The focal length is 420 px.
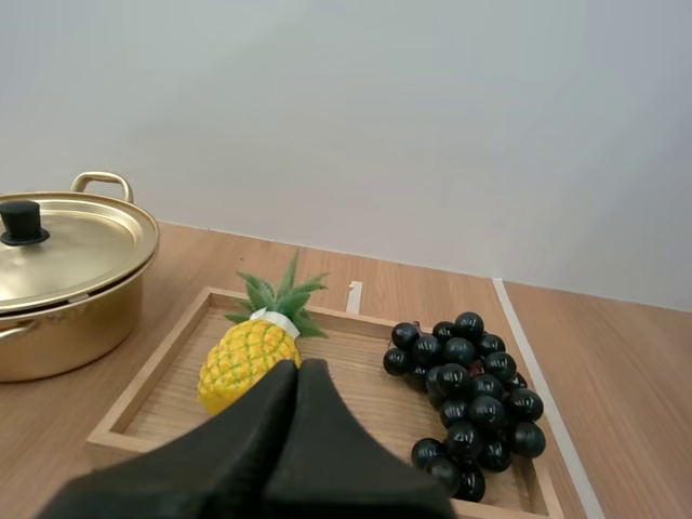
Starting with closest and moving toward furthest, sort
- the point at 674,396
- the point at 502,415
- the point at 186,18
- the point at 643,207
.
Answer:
1. the point at 502,415
2. the point at 674,396
3. the point at 186,18
4. the point at 643,207

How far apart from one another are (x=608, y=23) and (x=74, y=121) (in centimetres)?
54.5

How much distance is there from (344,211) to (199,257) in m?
0.167

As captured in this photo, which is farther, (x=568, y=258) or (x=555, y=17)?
(x=568, y=258)

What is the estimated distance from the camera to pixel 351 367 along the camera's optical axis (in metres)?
0.325

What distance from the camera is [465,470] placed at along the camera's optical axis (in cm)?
23.2

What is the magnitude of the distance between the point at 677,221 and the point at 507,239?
178mm

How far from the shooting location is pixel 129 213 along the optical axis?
34.6 centimetres

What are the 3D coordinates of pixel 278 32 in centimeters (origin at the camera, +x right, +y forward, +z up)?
(-6.7, 39.6, 22.0)

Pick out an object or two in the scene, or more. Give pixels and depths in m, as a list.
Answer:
- pineapple (247, 362): 0.236 m
- wooden tray (351, 373): 0.319 m

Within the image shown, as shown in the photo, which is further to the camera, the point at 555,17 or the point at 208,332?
the point at 555,17

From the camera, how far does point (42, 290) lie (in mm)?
252

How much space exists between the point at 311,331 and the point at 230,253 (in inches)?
8.12

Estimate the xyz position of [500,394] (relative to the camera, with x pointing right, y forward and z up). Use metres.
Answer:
(0.093, 0.257, -0.080)

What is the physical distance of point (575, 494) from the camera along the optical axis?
26.5 centimetres

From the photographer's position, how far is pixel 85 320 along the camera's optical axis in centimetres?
27.0

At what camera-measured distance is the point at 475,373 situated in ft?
0.922

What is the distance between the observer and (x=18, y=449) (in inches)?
9.43
